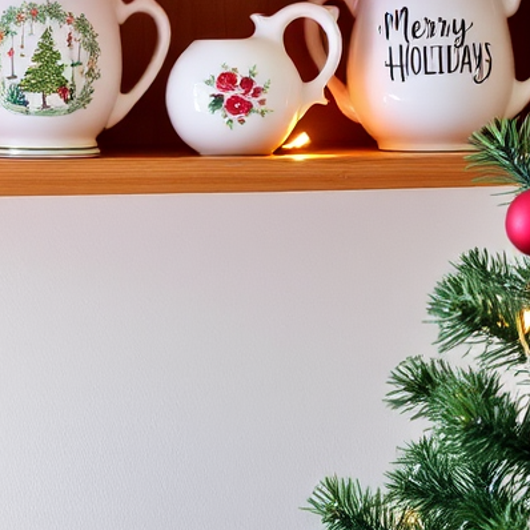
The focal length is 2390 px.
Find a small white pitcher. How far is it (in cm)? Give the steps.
Location: (248, 85)
Endpoints: (177, 131), (337, 28)
Apparent size = √((337 − 177)² + (131 − 28)²) = 190 px
Physical size ≈ 9.2 cm
Depth = focal length × physical size ÷ apparent size = 2390 × 9.2 ÷ 190 = 115.7 cm
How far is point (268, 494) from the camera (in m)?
1.326
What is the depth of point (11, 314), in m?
1.290
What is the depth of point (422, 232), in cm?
132.3
